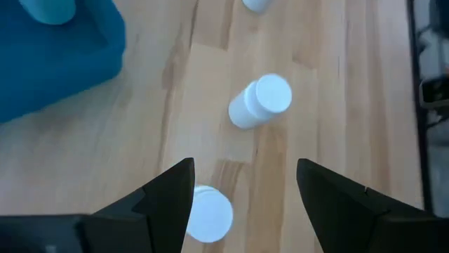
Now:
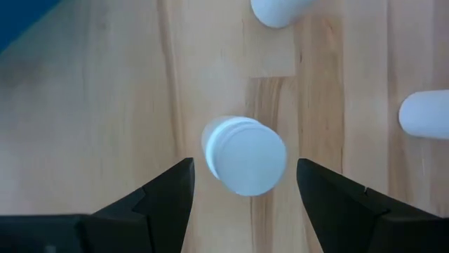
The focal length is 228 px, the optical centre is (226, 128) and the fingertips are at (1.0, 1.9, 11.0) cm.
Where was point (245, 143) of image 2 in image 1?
[207, 203]
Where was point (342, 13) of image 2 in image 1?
[287, 126]
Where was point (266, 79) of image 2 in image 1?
[230, 162]
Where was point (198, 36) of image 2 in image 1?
[189, 124]
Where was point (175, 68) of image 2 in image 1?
[167, 142]
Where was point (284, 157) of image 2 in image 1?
[230, 218]
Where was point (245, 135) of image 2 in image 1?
[208, 198]
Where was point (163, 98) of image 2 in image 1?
[152, 161]
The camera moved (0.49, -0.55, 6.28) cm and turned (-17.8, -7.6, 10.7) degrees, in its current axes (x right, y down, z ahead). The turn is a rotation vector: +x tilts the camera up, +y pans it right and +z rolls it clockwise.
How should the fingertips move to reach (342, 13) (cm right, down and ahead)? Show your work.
Match in image 1: (287, 126)
Lens distortion: small
Without the rotation = (287, 126) rotated by (17.8, 7.6, -10.7) degrees = (317, 35)
Shift in x = 317 - 342 = -25 px
Pixels from centre = 317 - 226 = 91 px
Depth = (focal length · move right - pixels from centre · move ahead) / shift = (228 · 0.49 - 91 · 6.28) / (-25) = (111.72 - 571.48) / (-25) = -459.76 / (-25) = 18.4 cm
Right of the camera ≈ 9.5 cm
Down from the camera ≈ -9.4 cm
From the fingertips = (right, down, depth) - fingertips = (9.5, -9.4, 18.4) - (1.0, 1.9, 11.0) = (8.5, -11.3, 7.4) cm
Between the fingers? no
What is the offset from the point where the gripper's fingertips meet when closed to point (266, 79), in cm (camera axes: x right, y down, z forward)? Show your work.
Match in image 1: (230, 162)
Lens distortion: small
Without the rotation = (230, 162) rotated by (17.8, 7.6, -10.7) degrees = (260, 87)
Shift in y = 87 - 79 = 8 px, too small to triangulate
Estimated depth ≈ 17.9 cm
Right of the camera = (x - centre x) · depth / focal length = (266 - 226) · 17.9 / 228 = 3.1 cm
Down from the camera = (y - centre y) · depth / focal length = (79 - 128) · 17.9 / 228 = -3.8 cm
From the fingertips = (right, down, depth) - fingertips = (3.1, -3.8, 17.9) - (1.0, 1.9, 11.0) = (2.1, -5.7, 6.9) cm
Between the fingers? no
